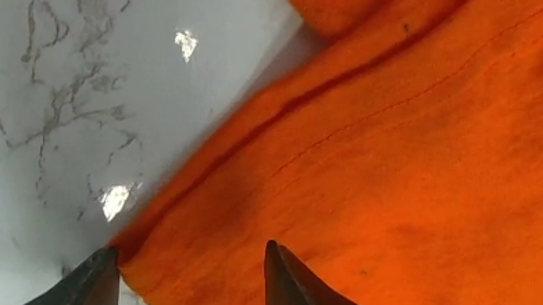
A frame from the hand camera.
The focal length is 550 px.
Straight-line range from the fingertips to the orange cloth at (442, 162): 0.08 m.
